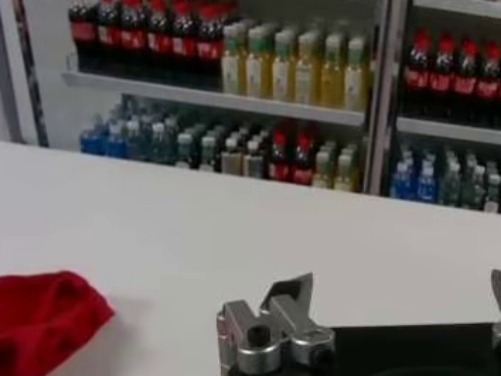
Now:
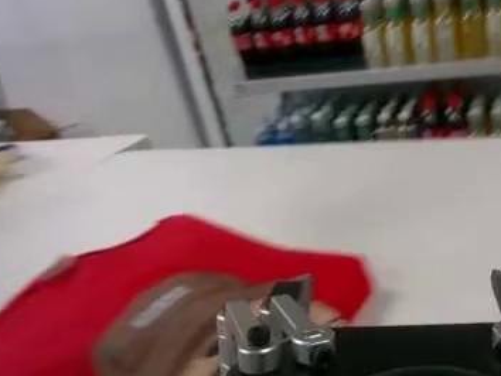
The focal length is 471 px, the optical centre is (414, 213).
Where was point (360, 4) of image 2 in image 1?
[224, 28]
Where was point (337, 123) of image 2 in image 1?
[181, 139]
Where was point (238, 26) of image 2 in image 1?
[79, 13]
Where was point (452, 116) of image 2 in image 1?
[300, 155]
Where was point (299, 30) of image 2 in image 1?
[152, 36]
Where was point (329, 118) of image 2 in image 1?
[172, 131]
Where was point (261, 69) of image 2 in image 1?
[99, 65]
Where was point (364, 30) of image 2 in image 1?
[224, 53]
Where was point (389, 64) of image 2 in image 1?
[245, 92]
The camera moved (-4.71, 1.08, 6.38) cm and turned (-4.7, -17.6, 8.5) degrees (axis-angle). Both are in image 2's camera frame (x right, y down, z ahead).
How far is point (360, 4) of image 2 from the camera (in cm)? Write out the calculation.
Same point in image 1: (224, 28)
Lens distortion: small
Corrected for the turn = (224, 28) rotated by (4.7, 17.6, -8.5) degrees = (348, 17)
Shift in y = 17 - 4 = 13 px
Pixels from centre = 17 - 213 = -196 px
Depth = (focal length * move down - pixels from centre * move ahead) / shift = (471 * 1.08 - (-196) * 6.38) / 13 = (508.68 - (-1250.48)) / 13 = 1759.16 / 13 = 135.3 cm
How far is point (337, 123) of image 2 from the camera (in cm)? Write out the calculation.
Same point in image 1: (181, 139)
Lens distortion: small
Corrected for the turn = (181, 139) rotated by (4.7, 17.6, -8.5) degrees = (329, 130)
Shift in x = 329 - 337 = -8 px, too small to triangulate
Estimated depth ≈ 152.0 cm
